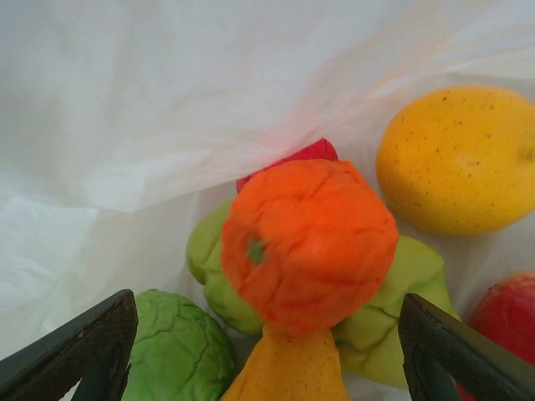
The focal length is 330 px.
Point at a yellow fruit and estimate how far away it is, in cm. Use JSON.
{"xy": [456, 159], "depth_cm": 14.3}
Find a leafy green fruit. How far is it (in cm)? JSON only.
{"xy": [180, 350], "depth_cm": 14.1}
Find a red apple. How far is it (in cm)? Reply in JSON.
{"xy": [512, 317], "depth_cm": 13.5}
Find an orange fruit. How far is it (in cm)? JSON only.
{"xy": [309, 243], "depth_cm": 9.4}
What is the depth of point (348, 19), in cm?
22.6
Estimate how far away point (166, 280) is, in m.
0.228
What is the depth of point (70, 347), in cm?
6.7
